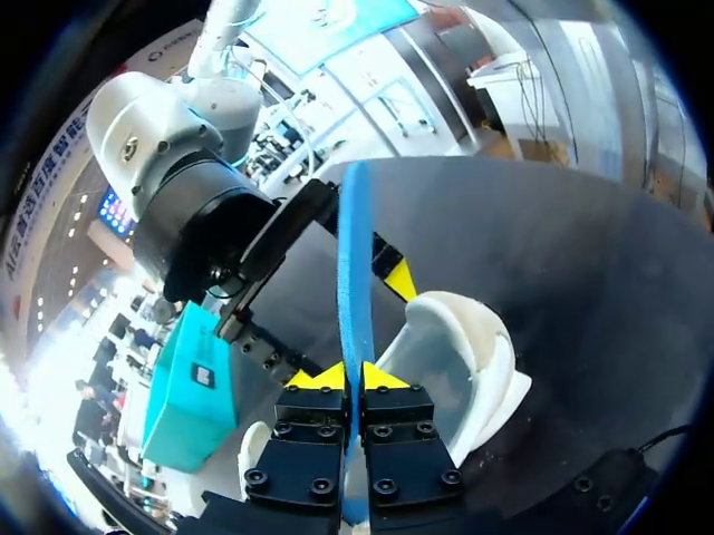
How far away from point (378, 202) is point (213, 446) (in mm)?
602

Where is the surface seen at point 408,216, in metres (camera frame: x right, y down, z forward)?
(0.085, -0.090, 0.363)

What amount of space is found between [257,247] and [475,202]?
285 mm

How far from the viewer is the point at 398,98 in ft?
7.384

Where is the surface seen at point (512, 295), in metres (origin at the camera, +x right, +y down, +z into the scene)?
(0.150, 0.022, 0.189)

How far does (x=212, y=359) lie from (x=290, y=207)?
474 mm

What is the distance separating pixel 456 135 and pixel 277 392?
2.142 metres

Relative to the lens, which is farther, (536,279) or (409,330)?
(536,279)

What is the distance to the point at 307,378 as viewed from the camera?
0.504ft

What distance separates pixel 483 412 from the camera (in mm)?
86

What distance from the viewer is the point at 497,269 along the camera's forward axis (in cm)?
21.6

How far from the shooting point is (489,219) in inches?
10.06

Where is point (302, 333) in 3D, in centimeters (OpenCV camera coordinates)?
(-8.4, 9.8, 36.5)

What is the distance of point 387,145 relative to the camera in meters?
1.393

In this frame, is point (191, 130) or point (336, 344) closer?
point (191, 130)

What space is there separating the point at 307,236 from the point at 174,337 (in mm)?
515

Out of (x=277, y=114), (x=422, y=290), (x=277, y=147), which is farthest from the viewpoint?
(x=277, y=147)

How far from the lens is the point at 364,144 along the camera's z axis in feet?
10.596

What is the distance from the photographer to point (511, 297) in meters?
0.190

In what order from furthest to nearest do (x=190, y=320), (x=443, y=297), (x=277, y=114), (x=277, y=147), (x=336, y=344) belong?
(x=277, y=147) → (x=277, y=114) → (x=190, y=320) → (x=336, y=344) → (x=443, y=297)

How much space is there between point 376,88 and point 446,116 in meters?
0.787

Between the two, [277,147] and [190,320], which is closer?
[190,320]

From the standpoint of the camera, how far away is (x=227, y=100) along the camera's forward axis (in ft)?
0.543
